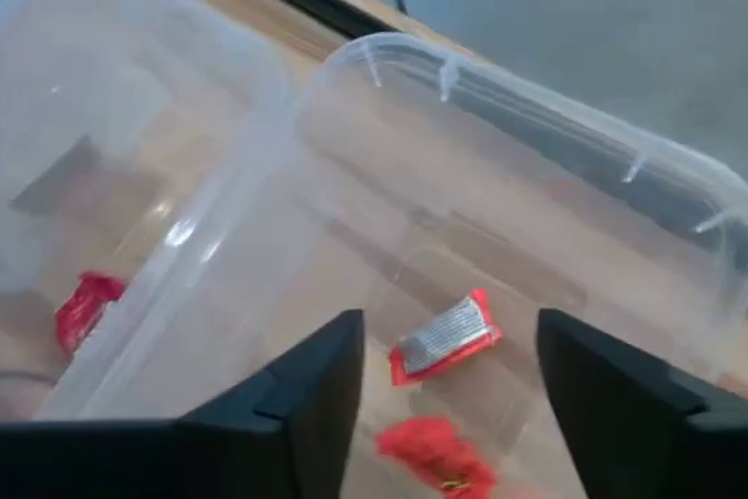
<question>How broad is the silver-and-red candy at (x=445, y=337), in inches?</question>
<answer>1.3</answer>
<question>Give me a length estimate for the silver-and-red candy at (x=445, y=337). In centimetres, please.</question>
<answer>7.7</answer>
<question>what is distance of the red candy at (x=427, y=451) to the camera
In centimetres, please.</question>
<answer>28.5</answer>
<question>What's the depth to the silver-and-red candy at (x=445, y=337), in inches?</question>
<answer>12.1</answer>
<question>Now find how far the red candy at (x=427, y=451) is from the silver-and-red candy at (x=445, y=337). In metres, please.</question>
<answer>0.073</answer>
